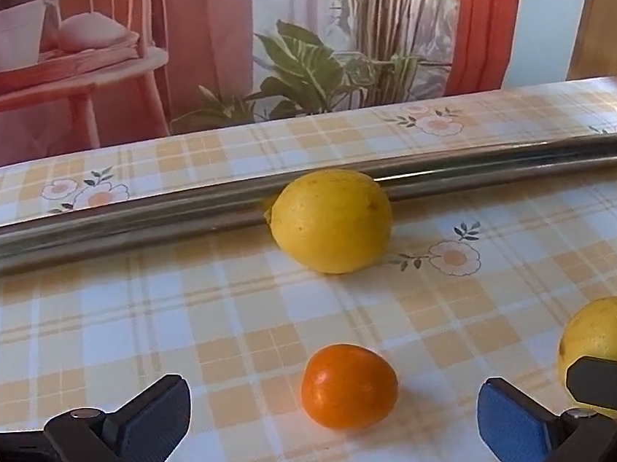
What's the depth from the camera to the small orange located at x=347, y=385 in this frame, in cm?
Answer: Maybe 21.1 cm.
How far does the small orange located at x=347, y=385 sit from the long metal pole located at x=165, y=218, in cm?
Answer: It comes to 14.8 cm.
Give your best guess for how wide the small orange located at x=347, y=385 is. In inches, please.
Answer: I'd put it at 1.5 in.
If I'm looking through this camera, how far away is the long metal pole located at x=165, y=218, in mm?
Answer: Somewhere near 294 mm.
